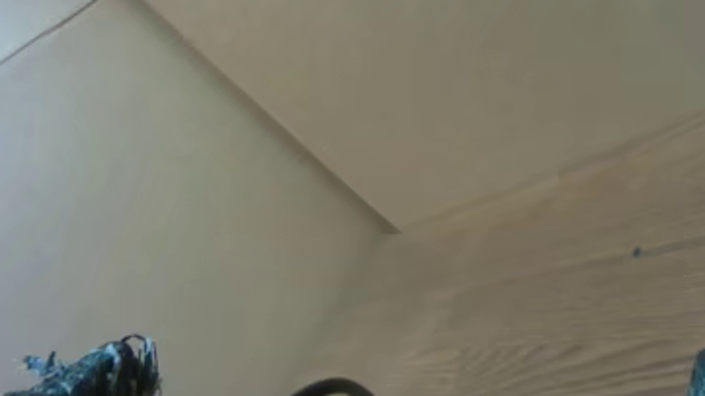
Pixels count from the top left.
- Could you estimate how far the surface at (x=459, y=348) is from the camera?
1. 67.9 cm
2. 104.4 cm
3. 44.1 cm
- 1
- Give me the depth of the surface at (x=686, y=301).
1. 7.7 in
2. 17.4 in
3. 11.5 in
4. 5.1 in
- 2
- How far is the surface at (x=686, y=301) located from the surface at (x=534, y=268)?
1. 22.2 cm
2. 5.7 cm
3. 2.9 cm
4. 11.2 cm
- 1
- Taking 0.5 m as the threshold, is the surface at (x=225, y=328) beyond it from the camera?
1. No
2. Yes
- 2
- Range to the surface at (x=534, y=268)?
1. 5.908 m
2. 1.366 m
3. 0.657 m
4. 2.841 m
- 3
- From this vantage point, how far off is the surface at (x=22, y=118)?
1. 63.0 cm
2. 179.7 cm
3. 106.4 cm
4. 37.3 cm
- 3
